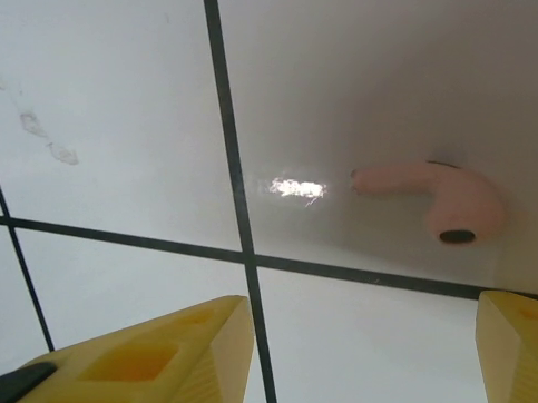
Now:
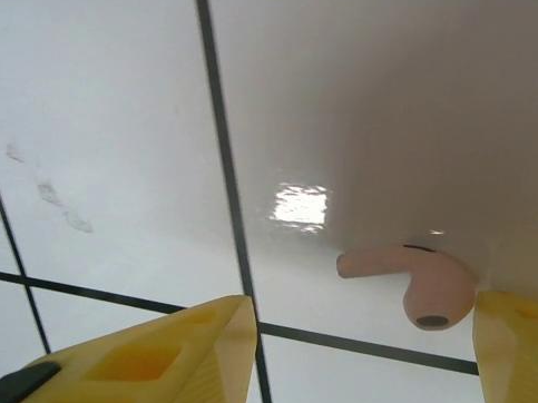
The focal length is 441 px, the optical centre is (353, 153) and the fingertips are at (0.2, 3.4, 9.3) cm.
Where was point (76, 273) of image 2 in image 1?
[62, 210]
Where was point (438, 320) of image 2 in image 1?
[463, 235]
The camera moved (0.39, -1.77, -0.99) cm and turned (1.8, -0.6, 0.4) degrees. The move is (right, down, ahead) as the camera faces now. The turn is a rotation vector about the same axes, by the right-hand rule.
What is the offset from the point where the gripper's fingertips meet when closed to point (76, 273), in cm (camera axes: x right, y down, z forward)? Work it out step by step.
In image 1: (62, 210)
Lens distortion: small
Without the rotation = (62, 210) rotated by (-1.8, 0.6, -0.4) degrees = (68, 226)
Disparity in y = 226 - 273 = -47 px
Pixels from centre = 226 - 153 = 73 px
Depth = (focal length * move down - pixels from centre * move ahead) / disparity = (441 * (-1.77) - 73 * (-0.99)) / (-47) = (-780.57 - (-72.27)) / (-47) = -708.3 / (-47) = 15.1 cm
Right of the camera = (x - centre x) * depth / focal length = (76 - 353) * 15.1 / 441 = -9.5 cm
Down from the camera = (y - centre y) * depth / focal length = (273 - 153) * 15.1 / 441 = 4.1 cm
Offset = (right, down, depth) - fingertips = (-9.5, 4.1, 15.1) - (0.2, 3.4, 9.3) = (-9.7, 0.7, 5.8) cm
Between the fingers? no
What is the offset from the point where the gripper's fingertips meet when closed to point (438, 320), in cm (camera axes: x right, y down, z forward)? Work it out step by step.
In image 1: (463, 235)
Lens distortion: small
Without the rotation = (463, 235) rotated by (-1.8, 0.6, -0.4) degrees = (469, 249)
Disparity in y = 249 - 320 = -71 px
Pixels from centre = 249 - 153 = 96 px
Depth = (focal length * move down - pixels from centre * move ahead) / disparity = (441 * (-1.77) - 96 * (-0.99)) / (-71) = (-780.57 - (-95.04)) / (-71) = -685.53 / (-71) = 9.7 cm
Right of the camera = (x - centre x) * depth / focal length = (438 - 353) * 9.7 / 441 = 1.9 cm
Down from the camera = (y - centre y) * depth / focal length = (320 - 153) * 9.7 / 441 = 3.7 cm
Offset = (right, down, depth) - fingertips = (1.9, 3.7, 9.7) - (0.2, 3.4, 9.3) = (1.7, 0.3, 0.4) cm
Between the fingers? yes
